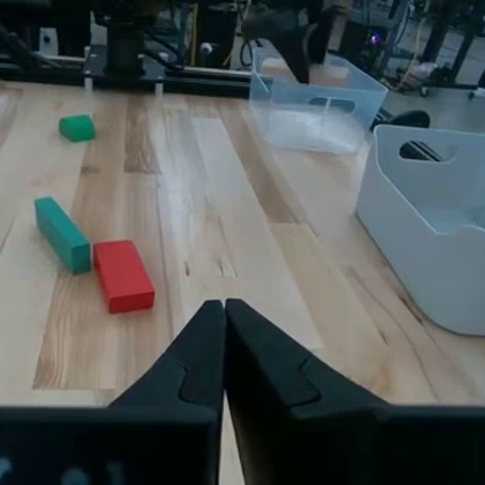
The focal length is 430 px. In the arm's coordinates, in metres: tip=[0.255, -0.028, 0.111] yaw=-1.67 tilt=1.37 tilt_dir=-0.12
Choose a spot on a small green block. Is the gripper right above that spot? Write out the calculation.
Small green block: at (76, 125)
Going straight down, the gripper lands: below the image
Error right in the image ≈ -0.125 m
Error up in the image ≈ 0.414 m
Image right, in the arm's axes = (cos(yaw), sin(yaw)) = (cos(-1.67), sin(-1.67)) = (-0.099, -0.995)
Image up, in the arm's axes = (-sin(yaw), cos(yaw)) = (0.995, -0.099)
Move = error right × image right + error up × image up = -0.125 × (-0.099, -0.995) + 0.414 × (0.995, -0.099) = (0.424, 0.083) m
Goal = tip + move = (0.255, -0.028) + (0.424, 0.083) = (0.679, 0.055) m
Distance to move = √(0.424² + 0.083²) = 0.432 m
Lined up (within 0.02 m)? 0.432 ≥ 0.02, so no
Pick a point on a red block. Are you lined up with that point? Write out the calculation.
Red block: at (127, 284)
Going straight down, the gripper lands: below the image
Error right in the image ≈ -0.036 m
Error up in the image ≈ 0.146 m
Image right, in the arm's axes = (cos(yaw), sin(yaw)) = (cos(-1.67), sin(-1.67)) = (-0.099, -0.995)
Image up, in the arm's axes = (-sin(yaw), cos(yaw)) = (0.995, -0.099)
Move = error right × image right + error up × image up = -0.036 × (-0.099, -0.995) + 0.146 × (0.995, -0.099) = (0.149, 0.021) m
Goal = tip + move = (0.255, -0.028) + (0.149, 0.021) = (0.404, -0.007) m
Distance to move = √(0.149² + 0.021²) = 0.150 m
Lined up (within 0.02 m)? 0.150 ≥ 0.02, so no
